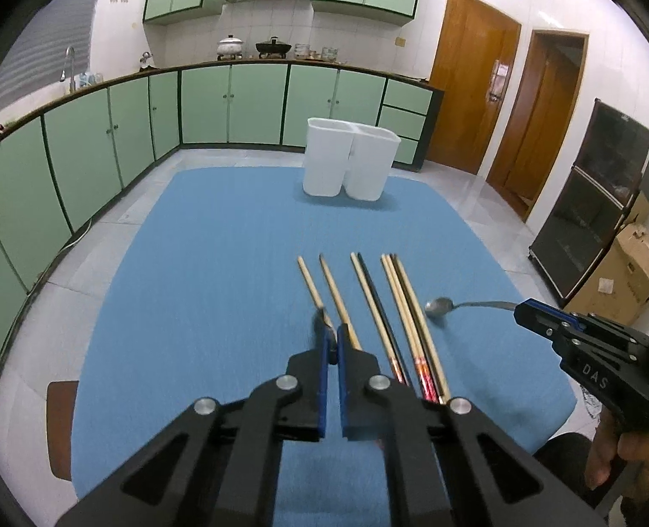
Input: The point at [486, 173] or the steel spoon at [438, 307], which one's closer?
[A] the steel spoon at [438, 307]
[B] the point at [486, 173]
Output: A
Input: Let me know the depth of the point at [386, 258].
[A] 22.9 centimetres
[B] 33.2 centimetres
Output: B
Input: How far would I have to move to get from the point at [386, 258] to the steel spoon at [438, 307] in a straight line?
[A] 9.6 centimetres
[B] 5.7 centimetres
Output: A
